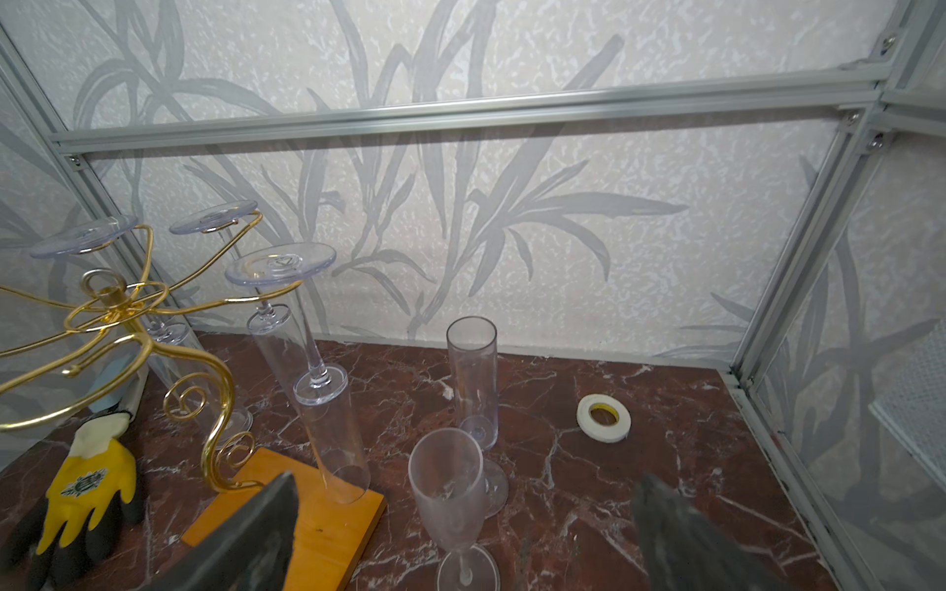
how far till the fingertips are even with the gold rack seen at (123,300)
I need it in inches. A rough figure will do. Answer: Around 6 inches forward.
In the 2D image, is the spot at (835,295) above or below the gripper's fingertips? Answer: The spot at (835,295) appears above the gripper's fingertips in the 2D image.
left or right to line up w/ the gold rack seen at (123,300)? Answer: Left for the gold rack seen at (123,300).
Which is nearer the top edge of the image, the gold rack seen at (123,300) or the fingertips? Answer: The gold rack seen at (123,300) is nearer the top of the image than the fingertips.
